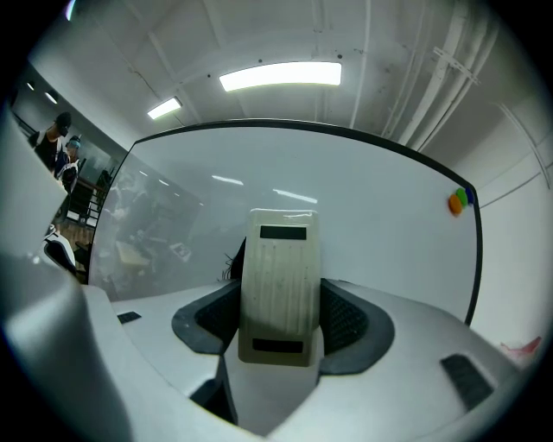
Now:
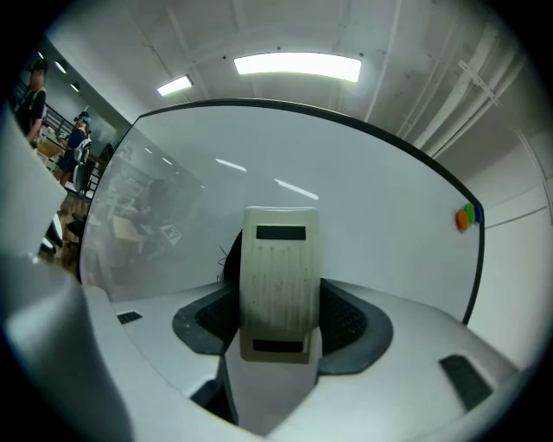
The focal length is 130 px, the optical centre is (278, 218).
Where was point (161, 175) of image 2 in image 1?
[161, 198]
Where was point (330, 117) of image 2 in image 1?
[318, 129]
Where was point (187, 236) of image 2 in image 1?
[192, 254]
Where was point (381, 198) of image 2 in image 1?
[373, 197]
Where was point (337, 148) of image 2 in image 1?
[327, 156]
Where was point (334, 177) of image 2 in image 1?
[327, 183]
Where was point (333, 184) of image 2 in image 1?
[327, 189]
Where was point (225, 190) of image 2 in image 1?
[226, 205]
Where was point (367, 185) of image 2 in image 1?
[359, 186]
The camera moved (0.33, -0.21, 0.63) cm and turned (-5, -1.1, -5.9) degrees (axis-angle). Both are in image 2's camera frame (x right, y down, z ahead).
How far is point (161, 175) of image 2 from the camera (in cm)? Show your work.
Same point in image 1: (161, 198)
Lens distortion: too large to triangulate
Depth by eye ~ 17.7 cm
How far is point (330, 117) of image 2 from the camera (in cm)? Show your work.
Same point in image 1: (318, 129)
Lens distortion: too large to triangulate
Depth by eye ~ 14.9 cm
